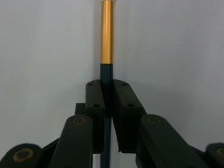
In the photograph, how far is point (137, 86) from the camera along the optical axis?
0.374 feet

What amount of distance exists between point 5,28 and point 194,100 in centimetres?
13.1

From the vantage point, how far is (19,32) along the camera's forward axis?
100 millimetres

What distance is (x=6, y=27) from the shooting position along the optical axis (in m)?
0.099

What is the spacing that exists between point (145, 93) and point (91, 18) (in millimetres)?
60

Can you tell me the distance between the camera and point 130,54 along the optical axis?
0.361ft

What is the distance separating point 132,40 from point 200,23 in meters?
0.044

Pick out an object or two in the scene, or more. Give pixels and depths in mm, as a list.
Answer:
- small brush (107, 40): 103 mm

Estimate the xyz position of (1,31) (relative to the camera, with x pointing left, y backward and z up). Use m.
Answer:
(0.070, -0.098, 0.033)

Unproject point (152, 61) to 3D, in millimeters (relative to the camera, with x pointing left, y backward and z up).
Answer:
(-25, -112, 14)

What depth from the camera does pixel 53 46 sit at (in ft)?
0.340

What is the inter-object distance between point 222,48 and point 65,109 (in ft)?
0.361

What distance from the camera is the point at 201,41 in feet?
0.374

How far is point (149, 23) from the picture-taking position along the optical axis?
108 mm

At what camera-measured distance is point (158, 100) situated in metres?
0.117
